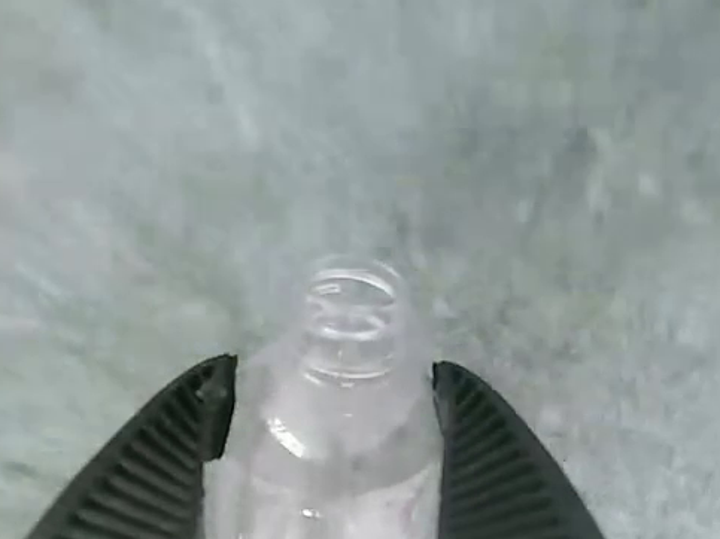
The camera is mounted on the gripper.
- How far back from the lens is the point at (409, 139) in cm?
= 17.8
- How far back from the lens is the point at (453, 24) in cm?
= 17.1
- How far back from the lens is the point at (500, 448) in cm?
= 10.6
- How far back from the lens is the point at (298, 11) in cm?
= 16.8
